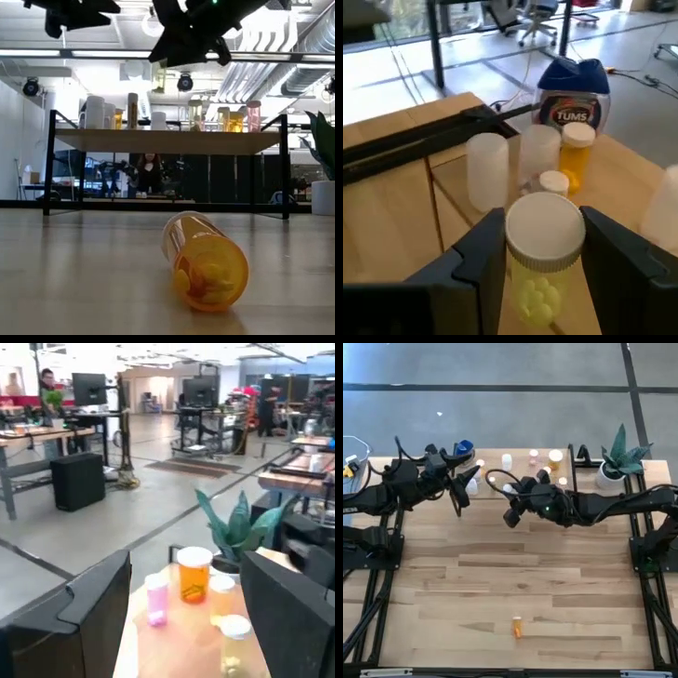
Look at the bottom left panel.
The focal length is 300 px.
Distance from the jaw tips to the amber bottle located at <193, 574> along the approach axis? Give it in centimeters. Around 25.4 centimeters to go.
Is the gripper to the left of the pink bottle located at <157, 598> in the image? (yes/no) no
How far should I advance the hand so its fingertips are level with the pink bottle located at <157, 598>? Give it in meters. Around 0.208 meters forward.
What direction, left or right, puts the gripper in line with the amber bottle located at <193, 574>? Right.
